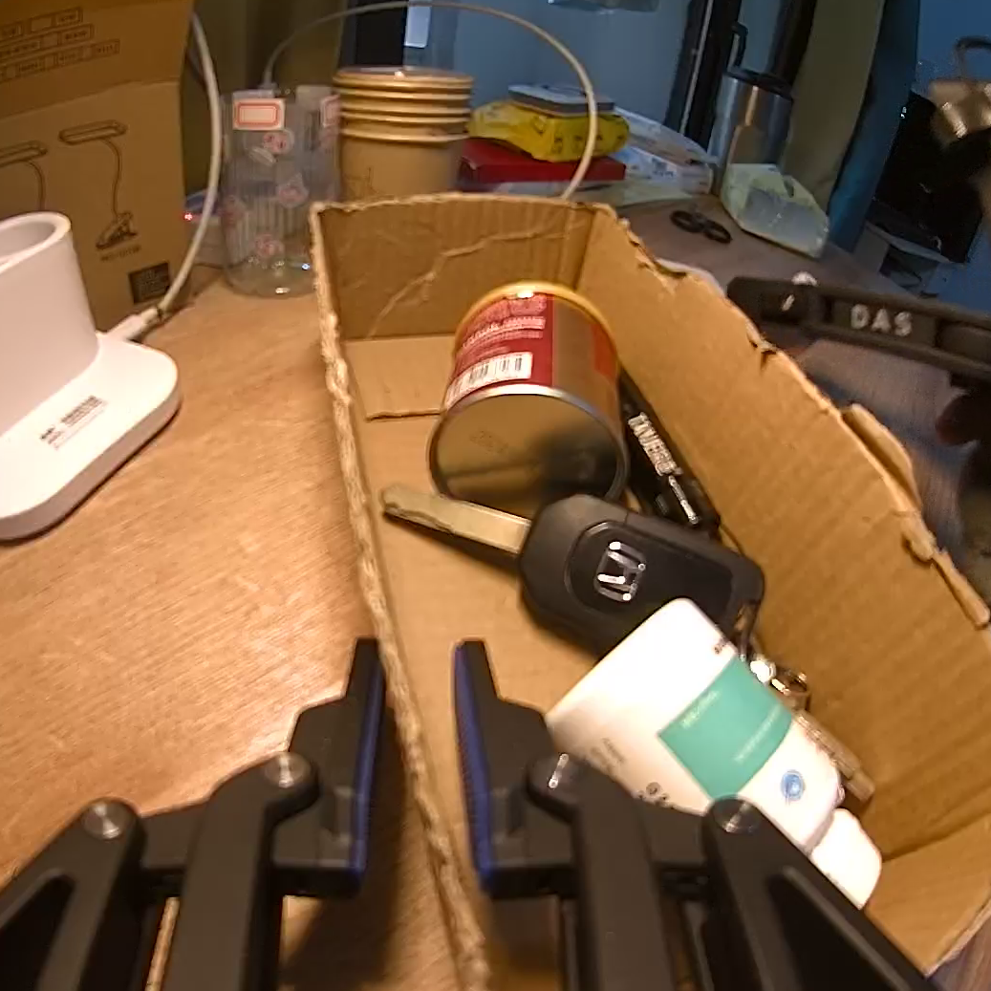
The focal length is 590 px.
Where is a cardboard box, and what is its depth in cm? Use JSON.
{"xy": [74, 87], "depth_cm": 15.7}
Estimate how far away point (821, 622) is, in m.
0.131
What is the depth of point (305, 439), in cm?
20.3
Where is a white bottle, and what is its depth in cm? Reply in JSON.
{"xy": [674, 713], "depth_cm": 8.9}
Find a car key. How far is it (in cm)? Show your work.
Pixel: (599, 566)
Edge pixels: (545, 625), (588, 495)
Apparent size = √((588 - 545)² + (625 - 495)²) = 137 px
Real size ≈ 3.5 cm
Depth = focal length · real size / apparent size = 590 · 3.5 / 137 = 15.1 cm
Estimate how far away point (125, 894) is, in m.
0.058
